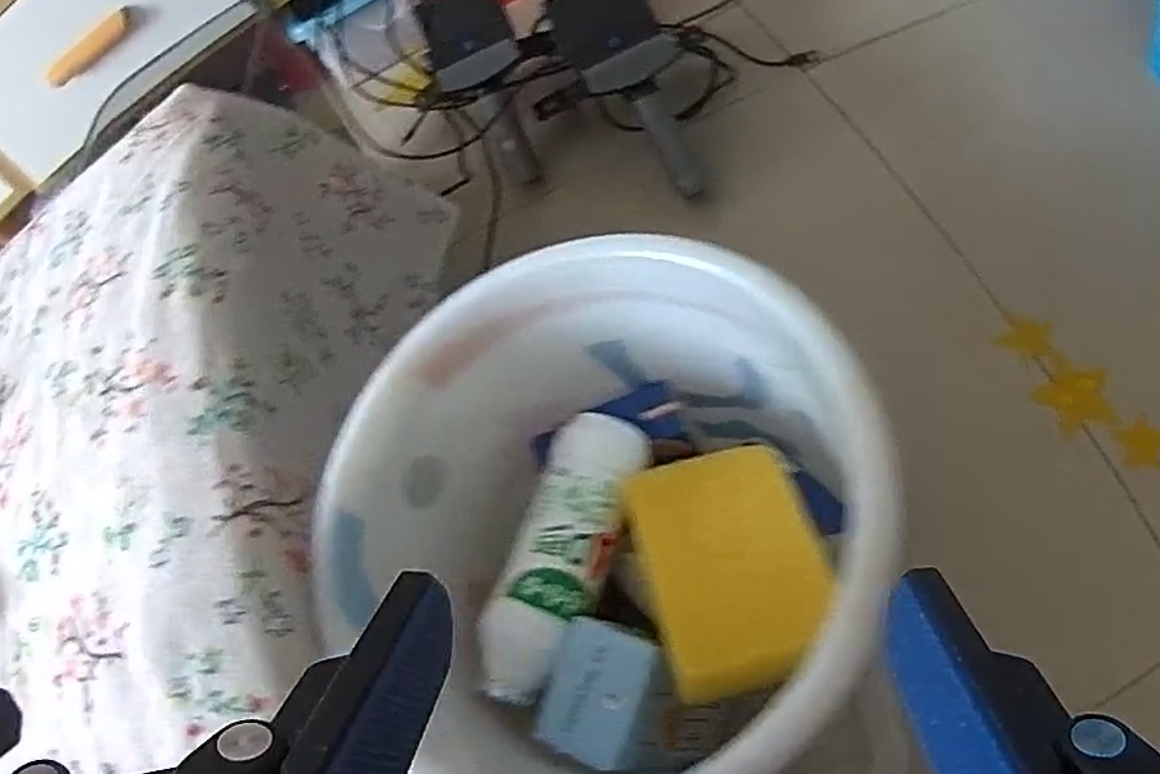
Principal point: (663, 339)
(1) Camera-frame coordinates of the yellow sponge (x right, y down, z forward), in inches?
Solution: (0.8, 2.5, 10.4)
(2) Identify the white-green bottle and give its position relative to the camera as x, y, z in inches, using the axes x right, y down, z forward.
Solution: (-1.6, 2.5, 11.2)
